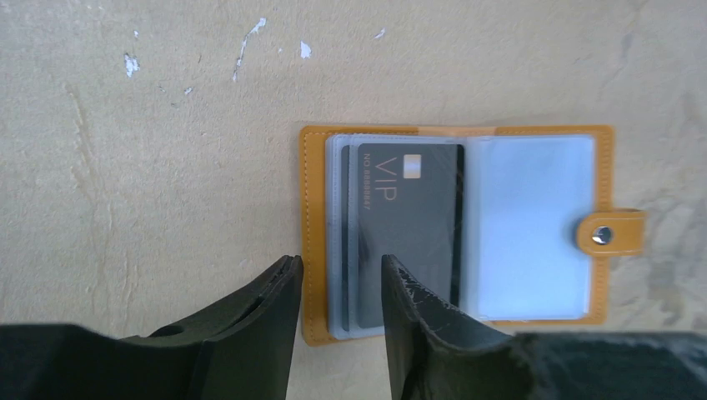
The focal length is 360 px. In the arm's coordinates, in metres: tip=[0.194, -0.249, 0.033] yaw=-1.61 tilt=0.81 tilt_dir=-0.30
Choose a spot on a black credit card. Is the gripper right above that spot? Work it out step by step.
Black credit card: at (411, 174)
Where the gripper would land: (333, 257)
Error right in the picture ≈ 0.035 m
Error up in the picture ≈ 0.037 m
Picture right, in the arm's axes = (cos(yaw), sin(yaw)) = (cos(-1.61), sin(-1.61)) = (-0.039, -0.999)
Picture up, in the arm's axes = (-sin(yaw), cos(yaw)) = (0.999, -0.039)
Move = error right * picture right + error up * picture up = 0.035 * (-0.039, -0.999) + 0.037 * (0.999, -0.039) = (0.036, -0.036) m
Goal = tip + move = (0.194, -0.249) + (0.036, -0.036) = (0.230, -0.285) m
Length of the move = sqrt(0.036^2 + (-0.036)^2) = 0.051 m
Lined up (within 0.02 m)? 0.051 >= 0.02, so no
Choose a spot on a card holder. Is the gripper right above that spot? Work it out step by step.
Card holder: at (573, 212)
Where the gripper would land: (333, 257)
Error right in the picture ≈ 0.115 m
Error up in the picture ≈ 0.020 m
Picture right, in the arm's axes = (cos(yaw), sin(yaw)) = (cos(-1.61), sin(-1.61)) = (-0.039, -0.999)
Picture up, in the arm's axes = (-sin(yaw), cos(yaw)) = (0.999, -0.039)
Move = error right * picture right + error up * picture up = 0.115 * (-0.039, -0.999) + 0.020 * (0.999, -0.039) = (0.015, -0.116) m
Goal = tip + move = (0.194, -0.249) + (0.015, -0.116) = (0.209, -0.365) m
Length of the move = sqrt(0.015^2 + (-0.116)^2) = 0.117 m
Lined up (within 0.02 m)? 0.117 >= 0.02, so no
